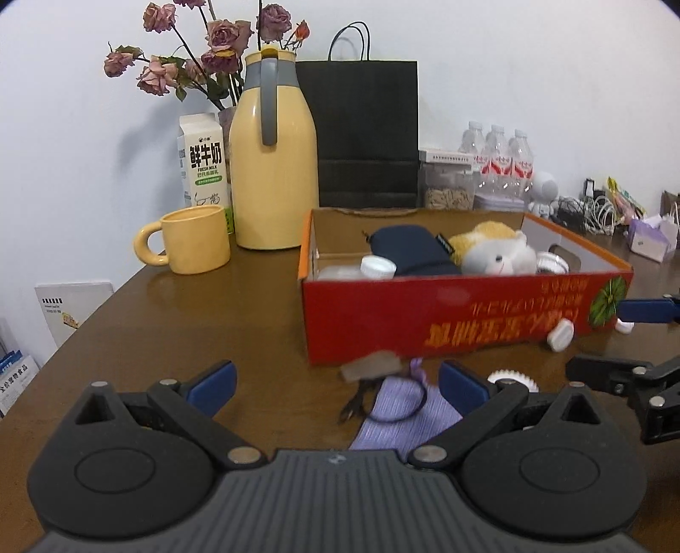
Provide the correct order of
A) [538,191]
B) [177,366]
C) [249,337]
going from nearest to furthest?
[177,366], [249,337], [538,191]

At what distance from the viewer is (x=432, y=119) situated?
2.037ft

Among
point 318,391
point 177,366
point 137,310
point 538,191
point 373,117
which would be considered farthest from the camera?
point 538,191

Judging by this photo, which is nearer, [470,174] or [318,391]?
[318,391]

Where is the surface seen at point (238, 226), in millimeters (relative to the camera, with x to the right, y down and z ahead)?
(-155, -90, 472)

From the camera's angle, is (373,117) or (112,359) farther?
(373,117)

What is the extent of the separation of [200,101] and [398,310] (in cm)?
67.1

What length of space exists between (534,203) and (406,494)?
81.8 cm

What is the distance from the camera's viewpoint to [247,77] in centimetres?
38.9

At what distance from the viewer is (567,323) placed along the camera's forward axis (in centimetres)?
21.8

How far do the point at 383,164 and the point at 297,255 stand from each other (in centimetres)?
25.3

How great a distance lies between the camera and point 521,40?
1.681 ft

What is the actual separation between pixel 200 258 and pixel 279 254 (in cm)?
11.5

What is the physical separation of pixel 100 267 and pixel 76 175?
282mm

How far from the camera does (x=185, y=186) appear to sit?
1.673ft

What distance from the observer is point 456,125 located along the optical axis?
0.625 metres

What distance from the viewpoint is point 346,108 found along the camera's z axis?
520 mm

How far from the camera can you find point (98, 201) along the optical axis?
0.657 m

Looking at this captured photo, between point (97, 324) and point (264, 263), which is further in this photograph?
point (264, 263)

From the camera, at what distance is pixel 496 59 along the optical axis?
0.545 m

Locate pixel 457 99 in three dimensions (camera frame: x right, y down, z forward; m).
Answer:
(0.273, -0.420, 0.598)

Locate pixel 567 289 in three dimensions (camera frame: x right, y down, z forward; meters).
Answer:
(0.190, 0.004, 0.212)

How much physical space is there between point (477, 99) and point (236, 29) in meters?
0.540
